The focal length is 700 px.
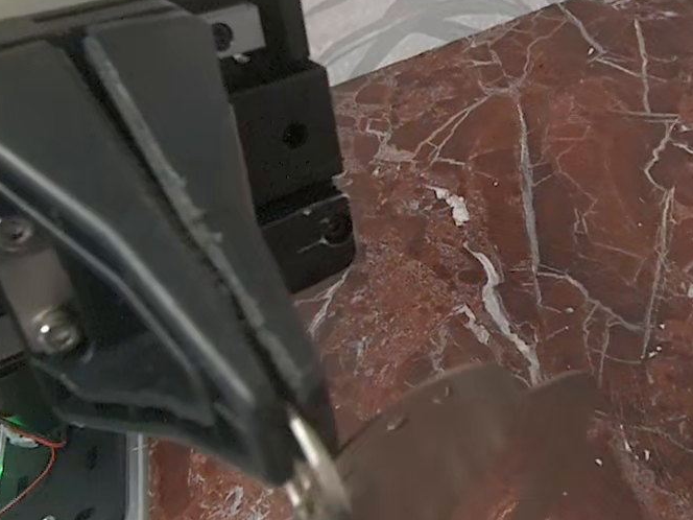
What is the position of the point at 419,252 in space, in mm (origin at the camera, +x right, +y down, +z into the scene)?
(55, -6, 510)

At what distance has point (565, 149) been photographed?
53.3cm

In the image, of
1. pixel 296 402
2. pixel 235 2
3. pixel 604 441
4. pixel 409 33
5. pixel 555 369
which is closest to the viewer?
pixel 296 402

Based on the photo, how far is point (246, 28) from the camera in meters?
0.162

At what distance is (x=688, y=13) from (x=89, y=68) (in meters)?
0.627

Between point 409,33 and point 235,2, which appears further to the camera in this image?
point 409,33

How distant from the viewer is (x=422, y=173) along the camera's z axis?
22.34 inches

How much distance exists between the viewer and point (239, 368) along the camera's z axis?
9.2 centimetres

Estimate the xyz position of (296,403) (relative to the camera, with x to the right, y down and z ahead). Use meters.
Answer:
(-0.005, 0.016, 0.092)

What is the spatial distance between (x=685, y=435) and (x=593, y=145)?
0.789 feet

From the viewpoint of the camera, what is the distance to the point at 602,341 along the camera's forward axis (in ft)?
1.349

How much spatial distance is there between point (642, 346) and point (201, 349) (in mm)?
364

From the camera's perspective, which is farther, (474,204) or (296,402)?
(474,204)

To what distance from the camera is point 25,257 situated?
13.9 cm

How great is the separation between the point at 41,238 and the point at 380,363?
336 mm

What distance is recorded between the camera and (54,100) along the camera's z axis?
121mm

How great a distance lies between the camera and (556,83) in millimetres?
593
